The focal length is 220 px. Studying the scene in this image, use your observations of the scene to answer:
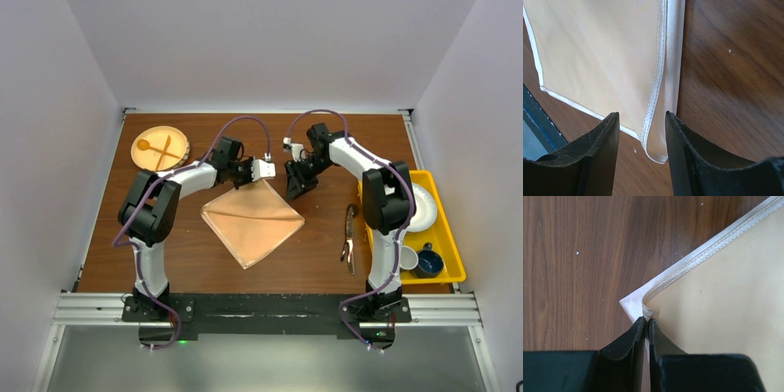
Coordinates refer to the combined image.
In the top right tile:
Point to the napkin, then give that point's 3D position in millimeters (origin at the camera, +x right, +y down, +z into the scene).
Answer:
(595, 26), at (-58, -71, 210)

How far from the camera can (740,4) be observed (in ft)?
0.432

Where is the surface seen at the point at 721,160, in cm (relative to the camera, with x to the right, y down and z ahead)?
(2.1, 2.0, 7.0)

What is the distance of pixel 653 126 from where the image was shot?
202 mm

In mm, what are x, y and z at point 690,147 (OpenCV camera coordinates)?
(14, 19, 86)

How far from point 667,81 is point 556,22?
159 millimetres

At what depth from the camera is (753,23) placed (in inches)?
5.22

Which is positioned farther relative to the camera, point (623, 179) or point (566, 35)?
point (623, 179)

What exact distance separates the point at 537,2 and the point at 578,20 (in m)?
0.077

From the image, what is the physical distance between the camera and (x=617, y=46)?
0.205 metres

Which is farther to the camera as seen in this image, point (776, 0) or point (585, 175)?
point (776, 0)

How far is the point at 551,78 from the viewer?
1.019 feet

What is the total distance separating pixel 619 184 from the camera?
34.3 cm

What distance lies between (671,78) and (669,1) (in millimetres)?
59

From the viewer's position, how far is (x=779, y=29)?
12.7 centimetres

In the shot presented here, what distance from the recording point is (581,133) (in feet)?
1.124

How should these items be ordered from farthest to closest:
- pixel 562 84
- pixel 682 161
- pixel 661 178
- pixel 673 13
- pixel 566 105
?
pixel 566 105 → pixel 562 84 → pixel 661 178 → pixel 673 13 → pixel 682 161

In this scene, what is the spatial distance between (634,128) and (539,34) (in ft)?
0.591
